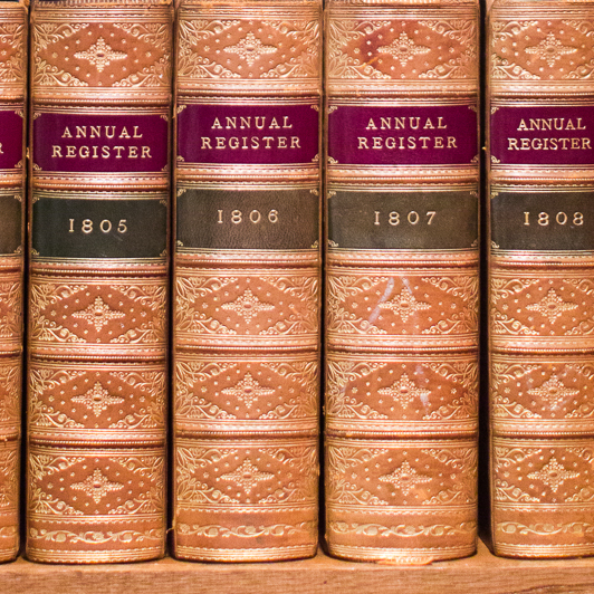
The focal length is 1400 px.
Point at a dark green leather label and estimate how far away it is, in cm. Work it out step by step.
Location: (403, 220)
Edge pixels: (327, 219), (478, 220)
Apparent span = √((478 − 327)² + (220 − 219)²) = 151 px
Actual span ≈ 5.9 cm
Depth = focal length × actual span / apparent span = 1400 × 5.9 / 151 = 54.7 cm
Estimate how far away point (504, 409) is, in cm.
55.2
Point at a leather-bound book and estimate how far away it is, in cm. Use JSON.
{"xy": [402, 275], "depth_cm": 54.5}
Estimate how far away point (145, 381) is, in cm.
55.2
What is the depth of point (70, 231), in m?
0.546
